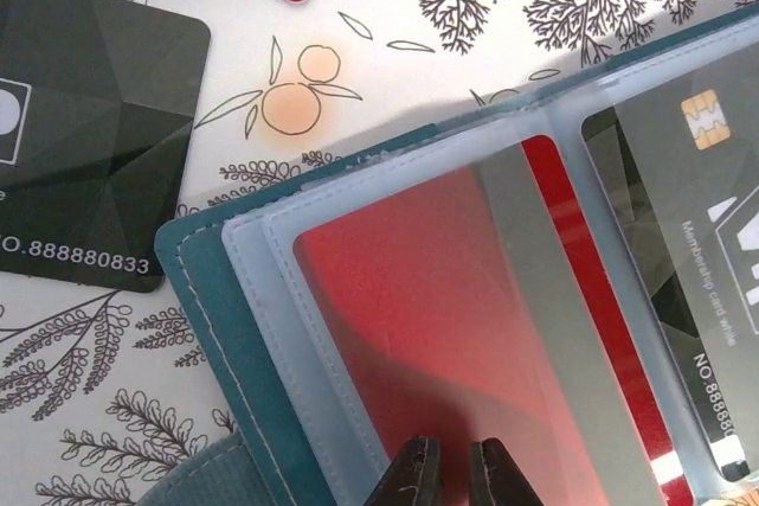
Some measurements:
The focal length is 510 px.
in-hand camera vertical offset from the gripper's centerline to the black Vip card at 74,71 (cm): up 7
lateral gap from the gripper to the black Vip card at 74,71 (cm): left 7
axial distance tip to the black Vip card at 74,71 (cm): 3
